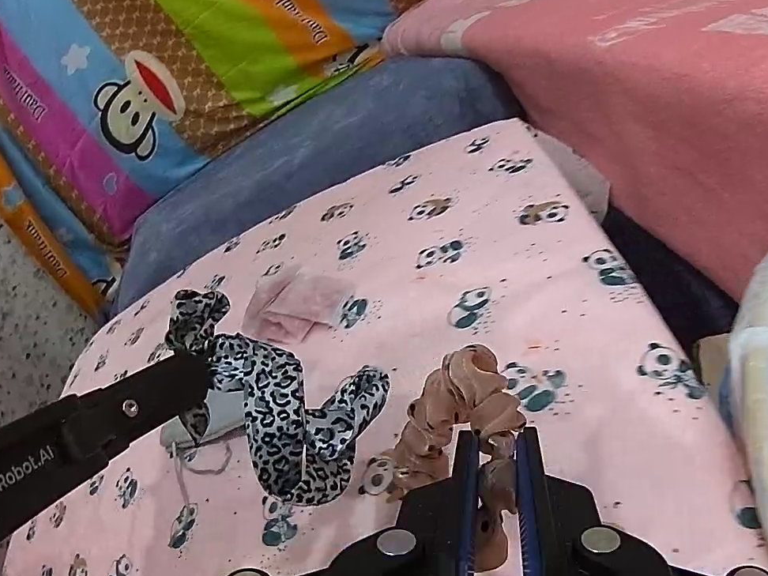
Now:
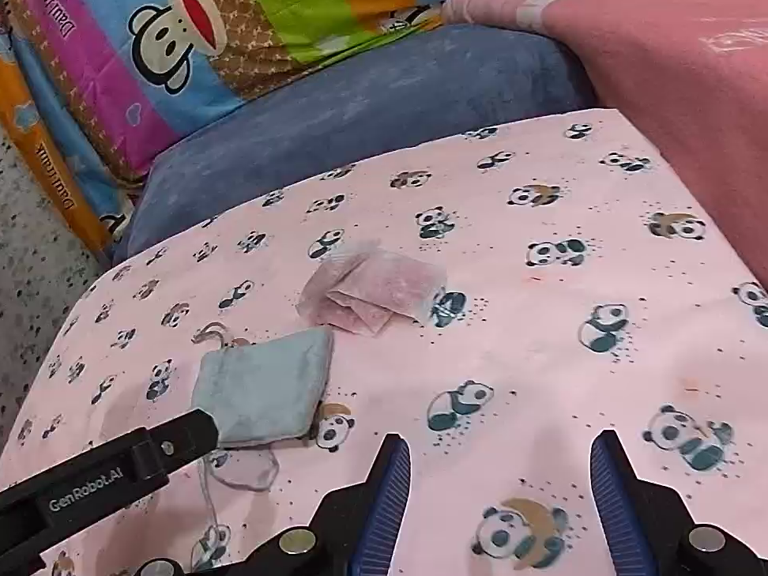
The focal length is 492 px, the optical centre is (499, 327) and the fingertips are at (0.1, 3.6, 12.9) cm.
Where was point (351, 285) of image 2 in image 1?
[280, 304]
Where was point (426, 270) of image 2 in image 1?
[338, 284]
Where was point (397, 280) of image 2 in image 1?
[313, 296]
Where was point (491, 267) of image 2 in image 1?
[388, 274]
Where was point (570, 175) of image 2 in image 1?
[461, 186]
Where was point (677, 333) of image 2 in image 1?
[529, 303]
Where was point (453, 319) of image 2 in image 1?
[357, 320]
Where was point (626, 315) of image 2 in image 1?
[488, 295]
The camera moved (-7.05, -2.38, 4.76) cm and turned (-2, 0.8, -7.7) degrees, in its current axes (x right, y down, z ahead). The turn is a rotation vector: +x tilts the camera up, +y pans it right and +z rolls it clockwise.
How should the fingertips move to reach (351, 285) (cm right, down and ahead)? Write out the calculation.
In image 1: (280, 304)
Lens distortion: too large to triangulate
Depth ≈ 26.6 cm
Right of the camera ≈ -8.3 cm
Down from the camera ≈ -2.4 cm
Offset = (right, down, depth) − fingertips = (-8.3, -2.4, 26.6) − (0.1, 3.6, 12.9) = (-8.4, -6.0, 13.7) cm
Between the fingers? no
